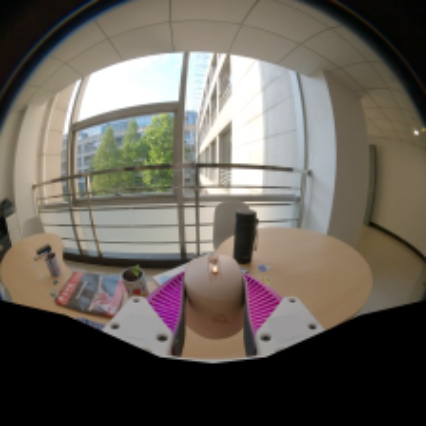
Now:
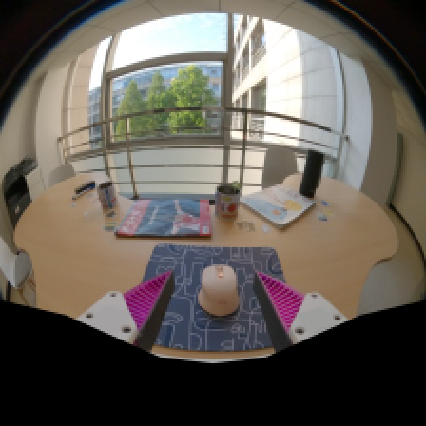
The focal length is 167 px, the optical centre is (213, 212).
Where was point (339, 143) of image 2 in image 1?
[301, 181]
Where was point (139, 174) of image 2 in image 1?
[101, 233]
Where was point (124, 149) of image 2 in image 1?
[86, 208]
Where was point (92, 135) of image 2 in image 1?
[61, 188]
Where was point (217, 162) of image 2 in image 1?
[173, 221]
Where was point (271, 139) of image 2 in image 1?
[226, 192]
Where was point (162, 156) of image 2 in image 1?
[121, 217]
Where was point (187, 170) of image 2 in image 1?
[145, 230]
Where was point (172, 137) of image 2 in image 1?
[128, 198]
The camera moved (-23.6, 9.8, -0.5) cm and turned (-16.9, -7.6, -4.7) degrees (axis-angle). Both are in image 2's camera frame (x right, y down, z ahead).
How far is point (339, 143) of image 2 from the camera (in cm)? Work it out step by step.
In image 1: (301, 181)
Lens distortion: too large to triangulate
Depth by eye ≈ 154.7 cm
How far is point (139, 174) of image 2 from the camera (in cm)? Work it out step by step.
In image 1: (101, 233)
Lens distortion: too large to triangulate
Depth by eye ≈ 190.3 cm
